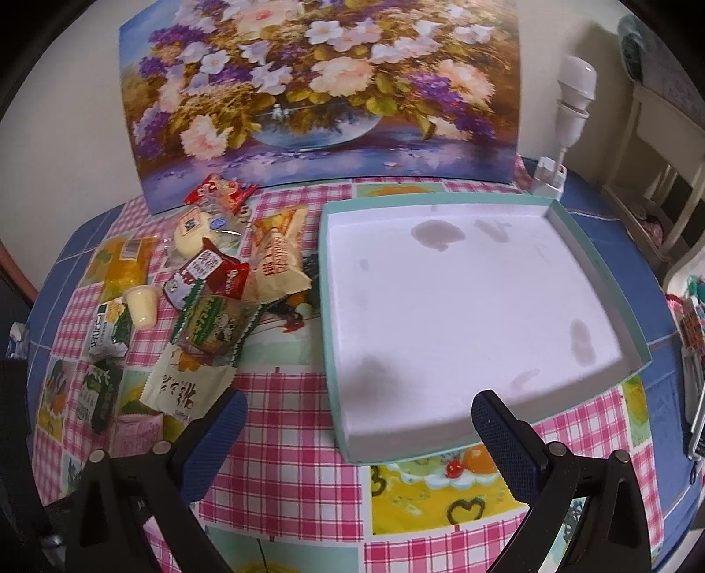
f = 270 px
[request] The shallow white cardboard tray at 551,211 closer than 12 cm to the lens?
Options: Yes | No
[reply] No
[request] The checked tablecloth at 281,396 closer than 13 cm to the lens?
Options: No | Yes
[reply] No
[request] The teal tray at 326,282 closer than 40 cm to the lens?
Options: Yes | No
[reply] Yes
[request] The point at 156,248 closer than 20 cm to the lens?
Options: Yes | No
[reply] No
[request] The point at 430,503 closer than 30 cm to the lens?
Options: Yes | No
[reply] Yes
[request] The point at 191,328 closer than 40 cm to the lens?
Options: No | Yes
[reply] Yes
